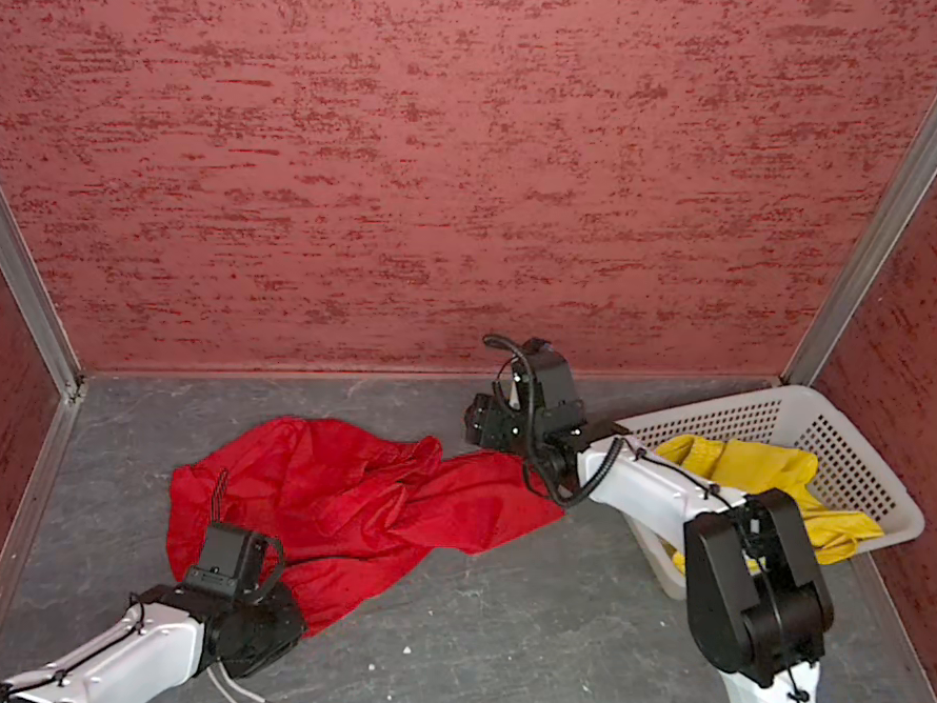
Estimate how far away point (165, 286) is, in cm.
114.1
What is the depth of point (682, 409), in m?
1.064
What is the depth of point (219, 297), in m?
1.154
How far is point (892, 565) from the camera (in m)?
1.051
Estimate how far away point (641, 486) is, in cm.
68.5
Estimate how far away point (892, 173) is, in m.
1.005
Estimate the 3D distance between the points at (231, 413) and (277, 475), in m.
0.180
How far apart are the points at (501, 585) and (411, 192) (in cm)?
53.4
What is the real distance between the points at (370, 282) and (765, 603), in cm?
73.0
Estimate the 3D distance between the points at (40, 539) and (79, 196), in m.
0.468
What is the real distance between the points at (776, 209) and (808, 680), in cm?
69.8
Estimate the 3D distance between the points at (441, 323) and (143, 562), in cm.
56.0
